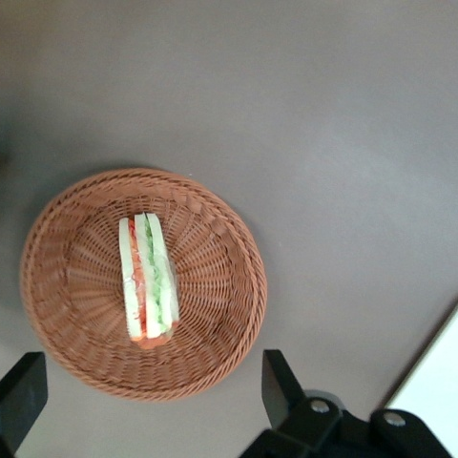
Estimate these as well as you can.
Going by the picture, should the sandwich be shifted left or right to make it less off-centre?
right
If a sorter got both items wrong, which would it have put in the 'large' bin: the basket at (71, 264) or the sandwich?
the sandwich
If a grasp were aimed at the exact centre of this view, on which side of the gripper would the basket at (71, 264) be, left or right?
left
Would a computed width ratio of the basket at (71, 264) over the sandwich above one be a mistake?
no
